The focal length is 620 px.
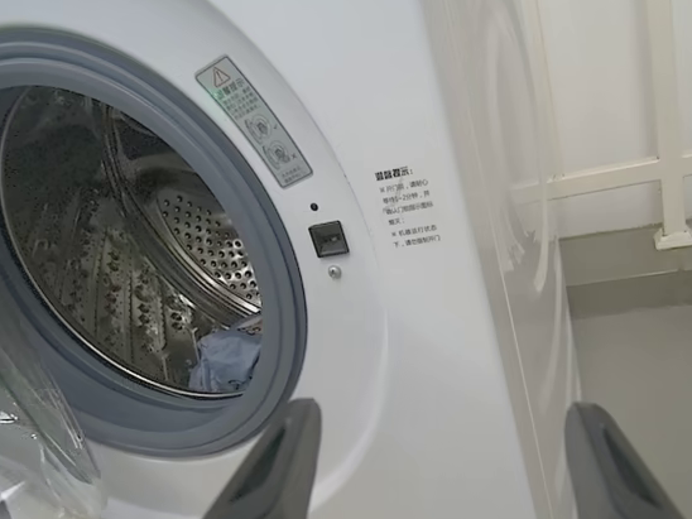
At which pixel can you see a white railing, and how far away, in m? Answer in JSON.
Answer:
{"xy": [666, 52], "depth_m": 0.945}

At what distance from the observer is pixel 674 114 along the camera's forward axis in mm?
974

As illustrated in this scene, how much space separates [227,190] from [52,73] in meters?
0.125

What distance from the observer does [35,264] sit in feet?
1.983

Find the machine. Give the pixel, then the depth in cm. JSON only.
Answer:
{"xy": [426, 52], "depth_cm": 32.3}

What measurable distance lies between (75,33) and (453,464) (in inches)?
14.28

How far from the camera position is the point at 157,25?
0.379m

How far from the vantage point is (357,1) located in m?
0.323

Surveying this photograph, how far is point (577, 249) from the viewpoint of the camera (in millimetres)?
1169

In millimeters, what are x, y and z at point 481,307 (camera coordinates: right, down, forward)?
(82, 29, 364)

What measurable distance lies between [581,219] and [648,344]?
297 millimetres

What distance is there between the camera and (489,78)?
1.358ft

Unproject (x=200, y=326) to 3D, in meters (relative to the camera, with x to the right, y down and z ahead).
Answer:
(-0.173, 0.082, 0.767)

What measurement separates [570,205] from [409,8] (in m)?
0.921

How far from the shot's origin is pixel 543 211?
0.603 m

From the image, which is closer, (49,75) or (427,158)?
(427,158)

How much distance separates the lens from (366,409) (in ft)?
1.437

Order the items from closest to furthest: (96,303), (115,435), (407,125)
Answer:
1. (407,125)
2. (115,435)
3. (96,303)

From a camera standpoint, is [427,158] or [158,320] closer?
[427,158]
